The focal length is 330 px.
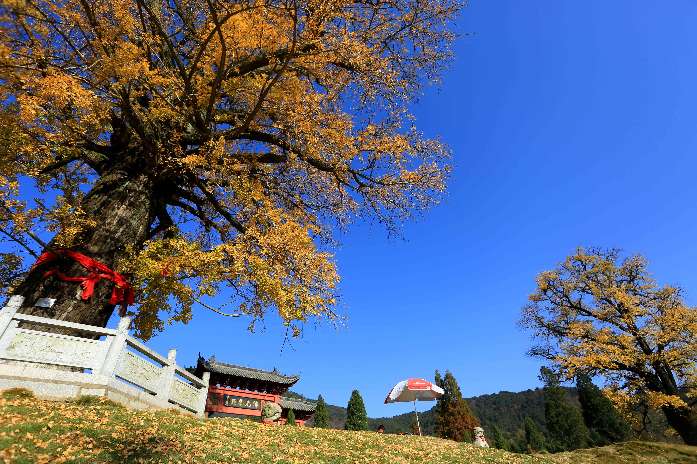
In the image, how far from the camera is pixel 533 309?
49.4 feet

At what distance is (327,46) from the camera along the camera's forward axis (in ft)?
22.4

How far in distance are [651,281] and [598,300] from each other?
6.98ft

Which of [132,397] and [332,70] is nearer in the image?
[132,397]

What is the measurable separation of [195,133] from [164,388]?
578cm

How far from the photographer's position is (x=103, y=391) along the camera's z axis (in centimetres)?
522

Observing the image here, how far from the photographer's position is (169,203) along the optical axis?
28.2 ft

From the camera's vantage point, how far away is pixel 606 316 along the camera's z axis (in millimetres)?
13336

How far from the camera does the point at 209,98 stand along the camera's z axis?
22.5ft

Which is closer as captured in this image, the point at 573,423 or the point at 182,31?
the point at 182,31

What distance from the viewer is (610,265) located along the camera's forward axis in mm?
14062

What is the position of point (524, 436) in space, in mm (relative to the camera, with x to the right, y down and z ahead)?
(26963, 31236, 50188)

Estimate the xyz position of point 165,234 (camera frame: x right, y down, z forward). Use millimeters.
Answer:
(-4500, 70, 8055)

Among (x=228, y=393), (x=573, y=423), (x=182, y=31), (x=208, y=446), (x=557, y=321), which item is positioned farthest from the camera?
(x=573, y=423)

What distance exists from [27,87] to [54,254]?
2.69 m

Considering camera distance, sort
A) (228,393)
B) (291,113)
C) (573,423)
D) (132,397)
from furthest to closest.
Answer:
1. (573,423)
2. (228,393)
3. (291,113)
4. (132,397)

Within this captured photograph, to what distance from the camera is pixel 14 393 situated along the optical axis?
439 cm

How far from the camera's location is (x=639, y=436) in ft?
47.4

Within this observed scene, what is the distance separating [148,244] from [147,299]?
46.4 inches

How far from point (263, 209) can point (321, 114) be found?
2.82m

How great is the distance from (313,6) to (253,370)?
73.9 ft

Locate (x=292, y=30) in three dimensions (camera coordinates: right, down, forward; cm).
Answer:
(-119, -429, 700)

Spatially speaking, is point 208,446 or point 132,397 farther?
point 132,397
